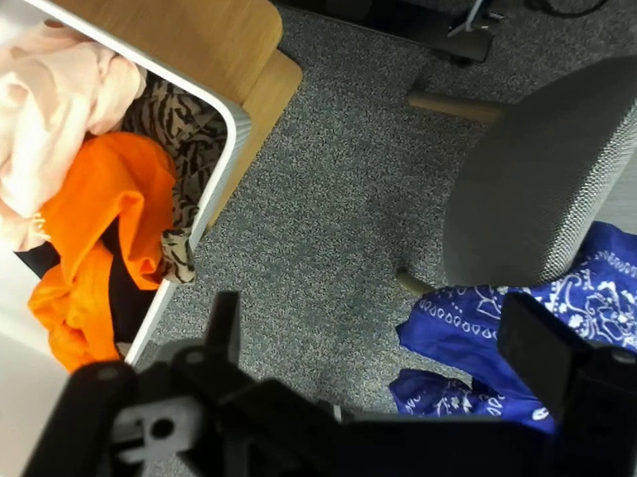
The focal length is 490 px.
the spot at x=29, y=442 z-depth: 438 millimeters
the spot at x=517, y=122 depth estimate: 626 millimeters
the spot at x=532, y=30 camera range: 1090 millimeters
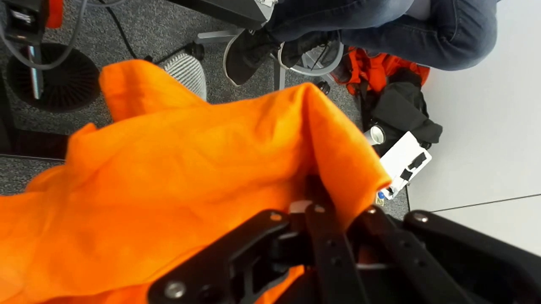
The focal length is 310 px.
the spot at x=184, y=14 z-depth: 1199 millimeters
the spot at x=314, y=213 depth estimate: 124 millimeters
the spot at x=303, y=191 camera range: 161 millimeters
